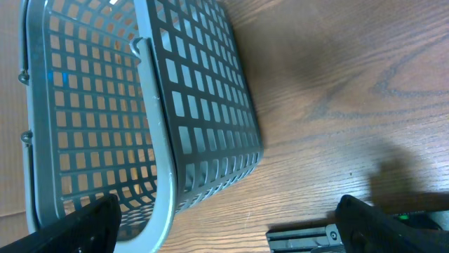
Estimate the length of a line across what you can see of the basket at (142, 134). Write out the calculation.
True size ≈ 31.1 cm
Edge pixels: (29, 125), (257, 125)
Apparent size = 257 − 29 = 228 px
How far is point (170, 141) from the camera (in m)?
0.17
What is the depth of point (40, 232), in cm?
6.4
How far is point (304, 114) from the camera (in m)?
0.38
